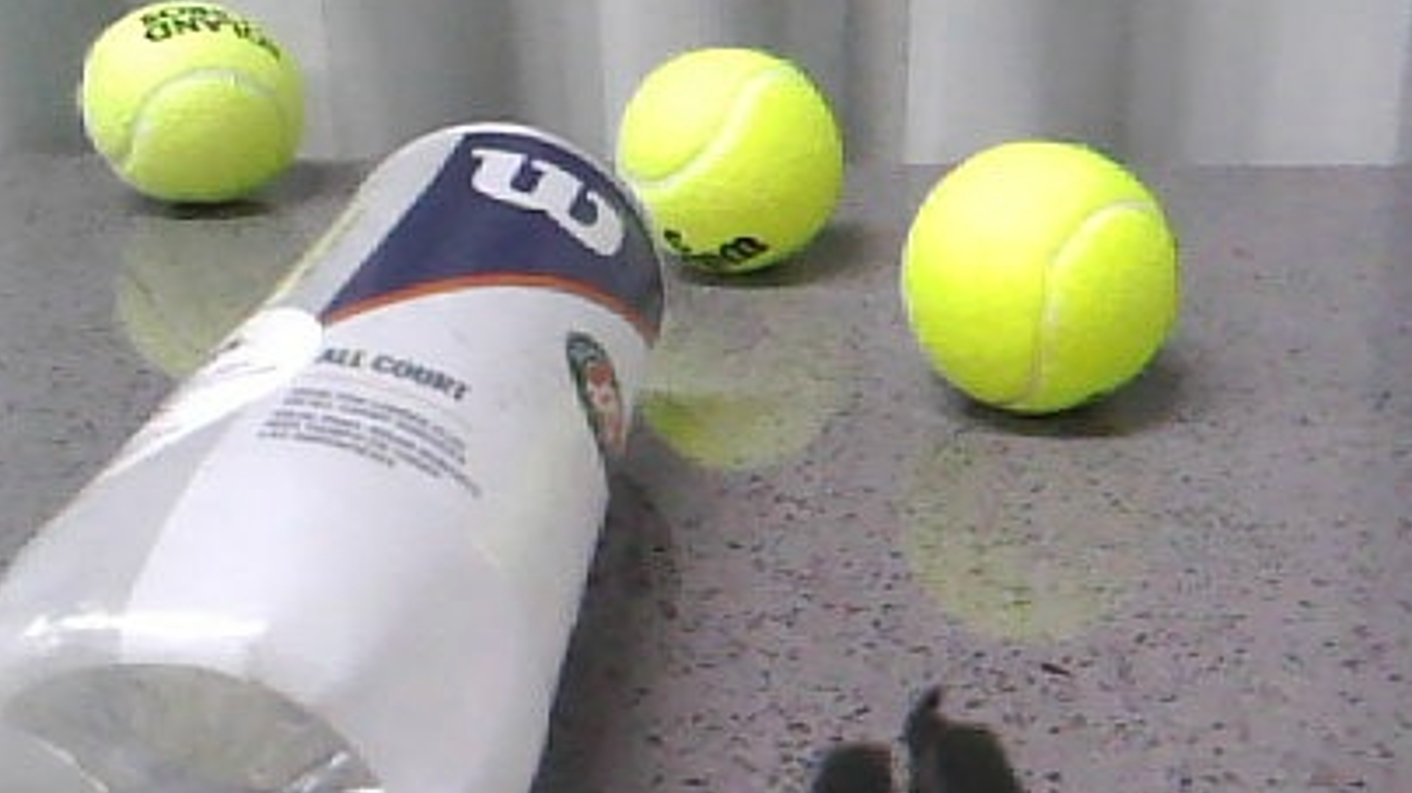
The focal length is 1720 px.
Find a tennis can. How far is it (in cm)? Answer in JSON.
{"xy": [337, 578], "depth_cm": 22.1}
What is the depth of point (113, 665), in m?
0.207
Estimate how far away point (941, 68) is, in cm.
66.0
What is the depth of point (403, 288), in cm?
29.7
